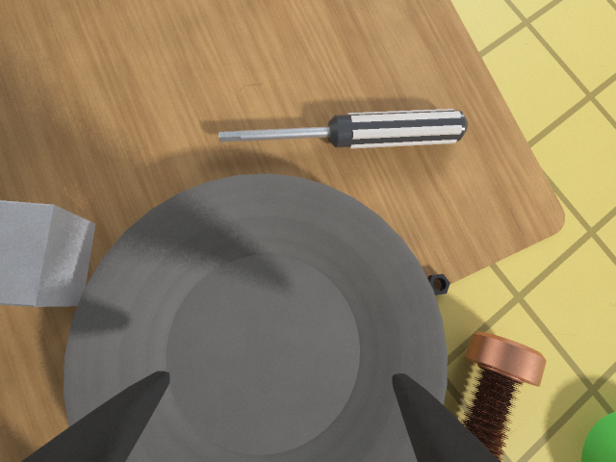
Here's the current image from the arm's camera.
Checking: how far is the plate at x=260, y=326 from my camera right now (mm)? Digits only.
177

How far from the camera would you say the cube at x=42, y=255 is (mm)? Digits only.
141

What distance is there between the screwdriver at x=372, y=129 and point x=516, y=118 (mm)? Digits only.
90

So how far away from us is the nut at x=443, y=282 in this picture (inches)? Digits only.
7.5

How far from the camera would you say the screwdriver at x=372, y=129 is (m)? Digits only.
0.187

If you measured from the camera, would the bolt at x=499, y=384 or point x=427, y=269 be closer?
bolt at x=499, y=384

